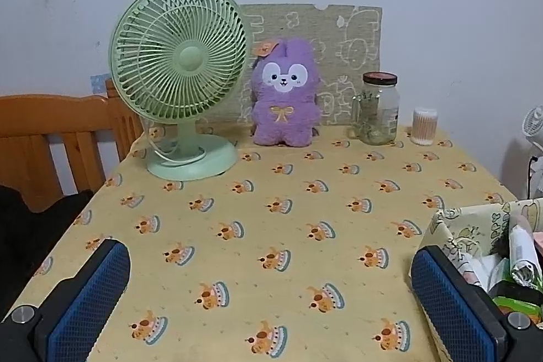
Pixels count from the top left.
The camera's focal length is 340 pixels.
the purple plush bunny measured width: 5.1 inches
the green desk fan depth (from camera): 18.3 inches
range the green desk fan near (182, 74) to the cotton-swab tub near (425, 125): 19.8 inches
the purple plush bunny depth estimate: 26.2 inches
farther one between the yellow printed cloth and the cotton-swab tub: The cotton-swab tub
